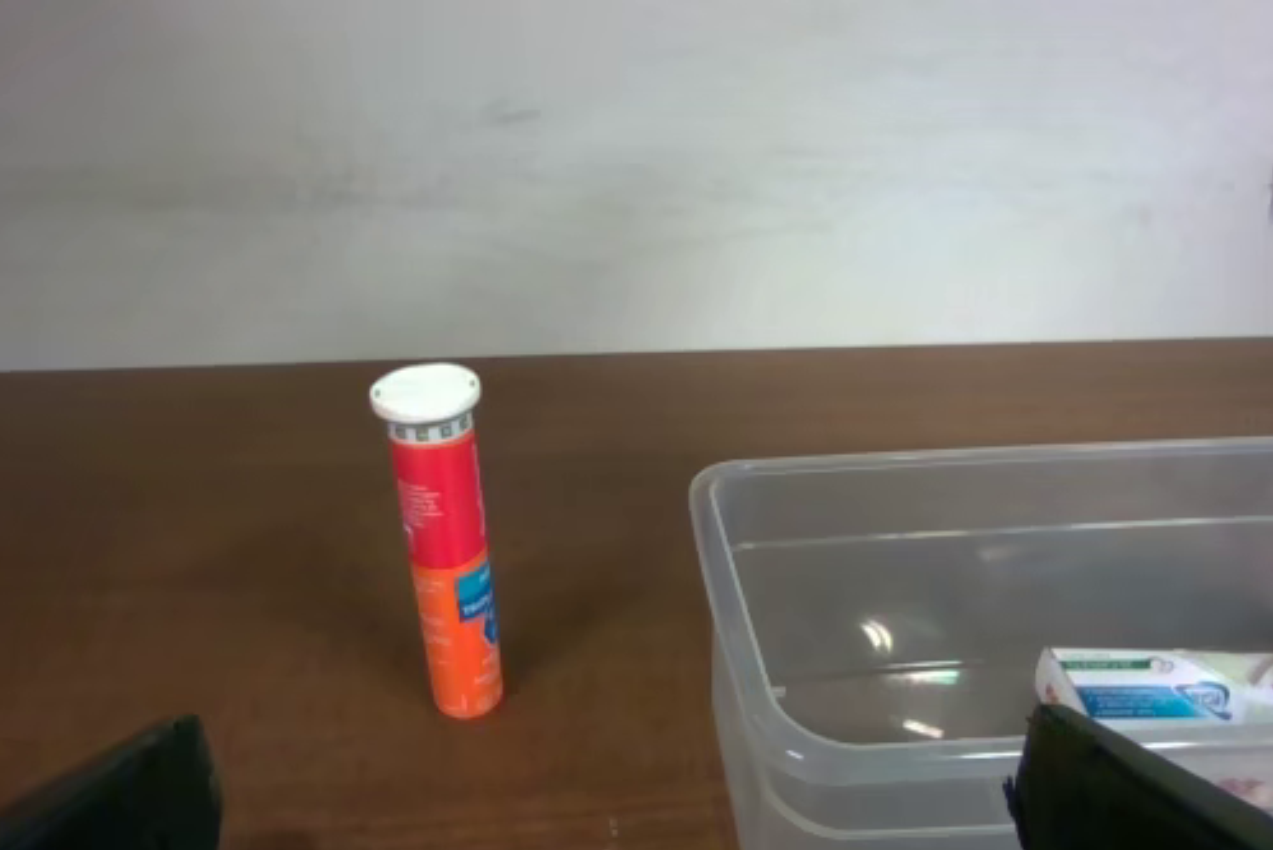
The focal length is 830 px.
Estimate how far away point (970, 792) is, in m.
0.192
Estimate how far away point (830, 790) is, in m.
0.190
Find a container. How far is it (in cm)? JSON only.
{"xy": [909, 565], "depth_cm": 31.6}
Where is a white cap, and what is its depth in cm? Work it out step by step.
Position in the image: (422, 394)
Edges: (371, 393), (478, 393)
Apparent size = 478 - 371 = 107 px
Physical size ~ 3.4 cm
Depth = focal length * physical size / apparent size = 830 * 3.4 / 107 = 26.4 cm
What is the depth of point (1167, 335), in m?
0.657
